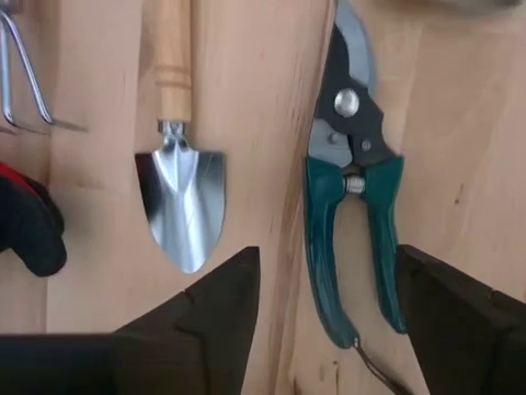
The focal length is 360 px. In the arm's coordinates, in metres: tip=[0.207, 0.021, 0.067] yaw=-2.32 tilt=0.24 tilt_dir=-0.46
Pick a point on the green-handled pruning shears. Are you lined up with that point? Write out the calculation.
Green-handled pruning shears: pixel (384, 203)
Going straight down, the gripper lands at: (327, 221)
Error right in the image ~ 0.028 m
Error up in the image ~ 0.008 m
Image right, in the arm's axes = (cos(yaw), sin(yaw)) = (cos(-2.32), sin(-2.32)) = (-0.681, -0.732)
Image up, in the arm's axes = (-sin(yaw), cos(yaw)) = (0.732, -0.681)
Move = error right * image right + error up * image up = 0.028 * (-0.681, -0.732) + 0.008 * (0.732, -0.681) = (-0.013, -0.026) m
Target = tip + move = (0.207, 0.021) + (-0.013, -0.026) = (0.194, -0.005) m
Length of the move = sqrt((-0.013)**2 + (-0.026)**2) = 0.029 m
Lined up (within 0.02 m)? 0.029 >= 0.02, so no
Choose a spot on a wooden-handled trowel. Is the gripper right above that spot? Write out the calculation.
Wooden-handled trowel: pixel (181, 165)
Going straight down, the gripper lands at: (327, 221)
Error right in the image ~ -0.073 m
Error up in the image ~ 0.026 m
Image right, in the arm's axes = (cos(yaw), sin(yaw)) = (cos(-2.32), sin(-2.32)) = (-0.681, -0.732)
Image up, in the arm's axes = (-sin(yaw), cos(yaw)) = (0.732, -0.681)
Move = error right * image right + error up * image up = -0.073 * (-0.681, -0.732) + 0.026 * (0.732, -0.681) = (0.069, 0.036) m
Target = tip + move = (0.207, 0.021) + (0.069, 0.036) = (0.276, 0.057) m
Length of the move = sqrt(0.069**2 + 0.036**2) = 0.078 m
Lined up (within 0.02 m)? 0.078 >= 0.02, so no
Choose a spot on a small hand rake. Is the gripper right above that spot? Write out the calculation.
Small hand rake: pixel (4, 70)
Going straight down, the gripper lands at: (327, 221)
Error right in the image ~ -0.152 m
Error up in the image ~ 0.070 m
Image right, in the arm's axes = (cos(yaw), sin(yaw)) = (cos(-2.32), sin(-2.32)) = (-0.681, -0.732)
Image up, in the arm's axes = (-sin(yaw), cos(yaw)) = (0.732, -0.681)
Move = error right * image right + error up * image up = -0.152 * (-0.681, -0.732) + 0.070 * (0.732, -0.681) = (0.155, 0.064) m
Target = tip + move = (0.207, 0.021) + (0.155, 0.064) = (0.362, 0.085) m
Length of the move = sqrt(0.155**2 + 0.064**2) = 0.168 m
Lined up (within 0.02 m)? 0.168 >= 0.02, so no
